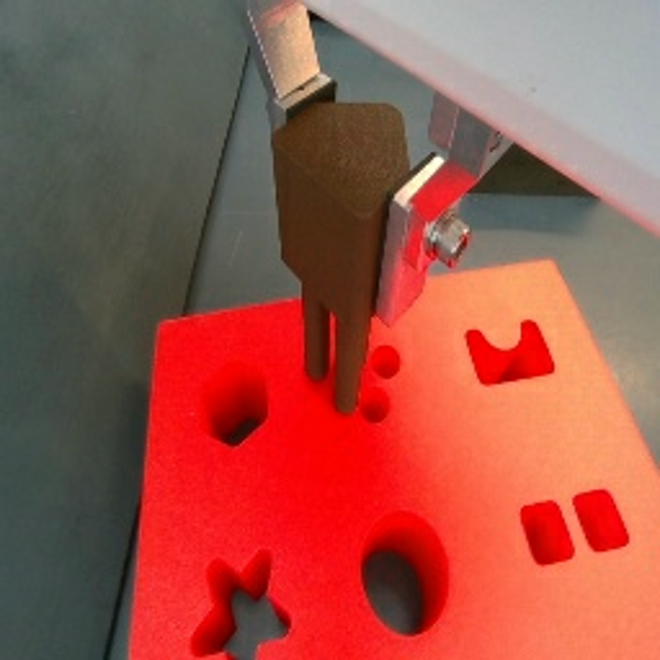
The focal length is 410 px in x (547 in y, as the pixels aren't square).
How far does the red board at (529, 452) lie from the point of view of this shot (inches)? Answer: 7.3 inches.
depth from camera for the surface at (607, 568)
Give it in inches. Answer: 6.4 inches.
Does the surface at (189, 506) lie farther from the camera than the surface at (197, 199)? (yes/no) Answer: No.
